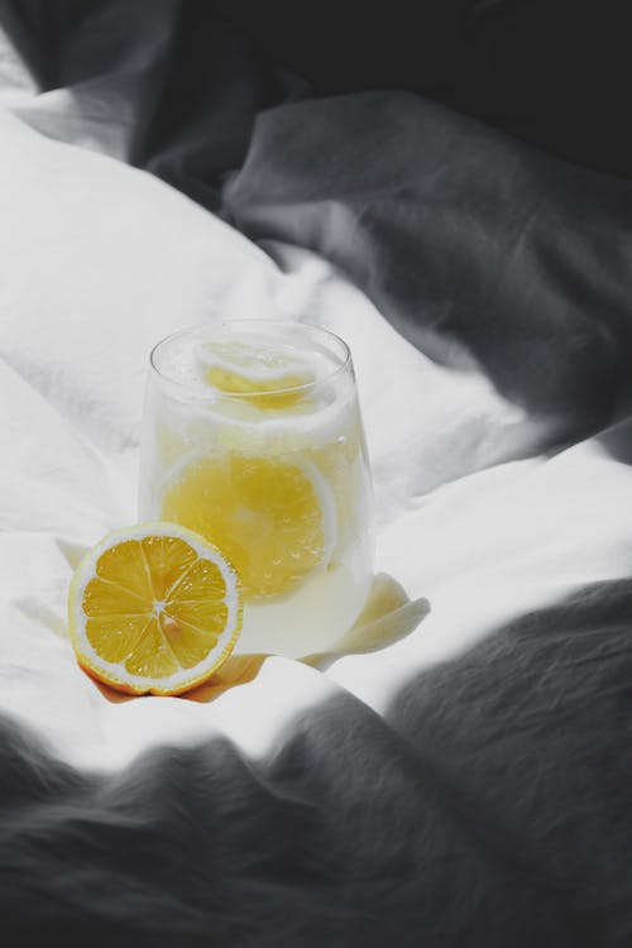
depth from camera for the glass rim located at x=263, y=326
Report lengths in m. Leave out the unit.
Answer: 0.805
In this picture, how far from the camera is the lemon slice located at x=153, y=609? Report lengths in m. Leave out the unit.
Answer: 0.698
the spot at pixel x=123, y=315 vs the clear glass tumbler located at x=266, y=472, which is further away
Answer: spot at pixel x=123, y=315
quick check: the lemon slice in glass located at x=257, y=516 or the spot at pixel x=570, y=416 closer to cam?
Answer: lemon slice in glass located at x=257, y=516
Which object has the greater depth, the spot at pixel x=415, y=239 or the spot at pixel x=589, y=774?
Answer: spot at pixel x=415, y=239
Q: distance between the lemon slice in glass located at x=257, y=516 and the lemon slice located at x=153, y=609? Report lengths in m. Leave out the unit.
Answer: 0.050
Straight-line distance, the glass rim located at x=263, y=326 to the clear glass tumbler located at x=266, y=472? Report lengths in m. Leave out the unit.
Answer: 0.114
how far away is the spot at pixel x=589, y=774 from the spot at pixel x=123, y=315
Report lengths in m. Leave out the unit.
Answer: 0.375
